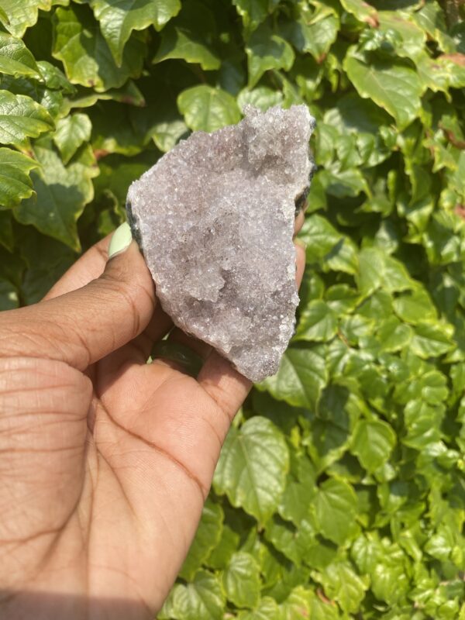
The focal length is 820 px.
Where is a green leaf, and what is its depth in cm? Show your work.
Pixel: (58, 195)
Opposite edges: (49, 142), (52, 236)
Size in the image = √((52 − 49)² + (236 − 142)²) = 94 px
Physical size ≈ 5.0 cm
Distance from the camera = focal length × physical size ÷ size in the image = 820 × 5.0 ÷ 94 = 43.6 cm
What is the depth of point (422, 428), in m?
0.555
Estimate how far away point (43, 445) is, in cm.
34.6
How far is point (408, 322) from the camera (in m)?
0.557
